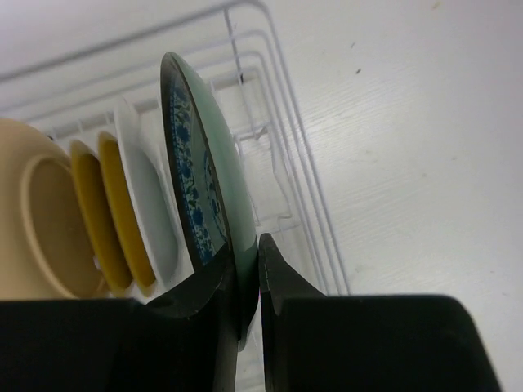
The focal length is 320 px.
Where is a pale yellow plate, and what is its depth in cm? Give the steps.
Location: (113, 175)
Endpoints: (101, 133), (147, 295)
Apparent size = √((147 − 101)² + (295 − 133)²) = 168 px
Real size ≈ 12.8 cm
Depth = focal length × real size ÷ apparent size = 320 × 12.8 ÷ 168 = 24.4 cm
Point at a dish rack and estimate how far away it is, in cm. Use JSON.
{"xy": [227, 40], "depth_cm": 35.7}
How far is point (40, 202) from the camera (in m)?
0.224
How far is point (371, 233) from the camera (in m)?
0.356
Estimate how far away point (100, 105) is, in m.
0.364
